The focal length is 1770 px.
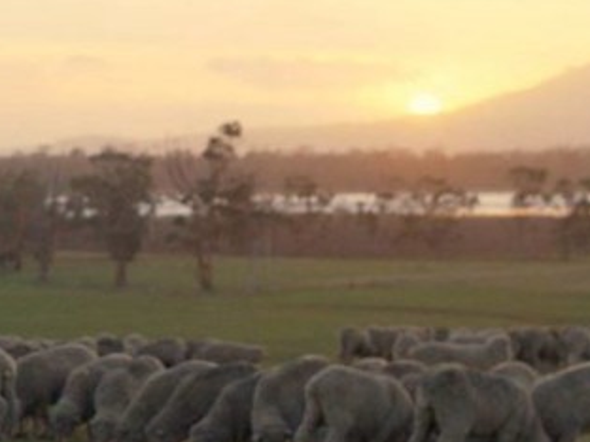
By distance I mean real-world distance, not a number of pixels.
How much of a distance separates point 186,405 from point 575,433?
444 centimetres

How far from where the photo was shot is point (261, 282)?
74.9 meters

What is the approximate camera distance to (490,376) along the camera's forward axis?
19627mm

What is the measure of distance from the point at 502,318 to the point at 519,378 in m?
33.0

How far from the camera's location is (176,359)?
28470 mm

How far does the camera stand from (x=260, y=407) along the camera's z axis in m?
19.6

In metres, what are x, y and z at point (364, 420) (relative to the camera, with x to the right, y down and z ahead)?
(0.74, 2.14, 19.00)

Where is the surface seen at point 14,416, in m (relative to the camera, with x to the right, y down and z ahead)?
(-3.50, 2.44, 21.80)

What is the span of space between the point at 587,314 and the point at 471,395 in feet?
121

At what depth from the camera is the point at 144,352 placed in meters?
28.2

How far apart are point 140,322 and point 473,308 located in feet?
39.4

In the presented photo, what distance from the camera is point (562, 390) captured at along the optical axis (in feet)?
65.3

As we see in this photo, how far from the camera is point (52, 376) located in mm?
22326

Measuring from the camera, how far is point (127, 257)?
244ft

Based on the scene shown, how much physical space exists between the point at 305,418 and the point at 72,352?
485 cm

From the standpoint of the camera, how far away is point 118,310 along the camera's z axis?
183ft

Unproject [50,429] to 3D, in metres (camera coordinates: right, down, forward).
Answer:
(-3.08, 2.63, 22.05)
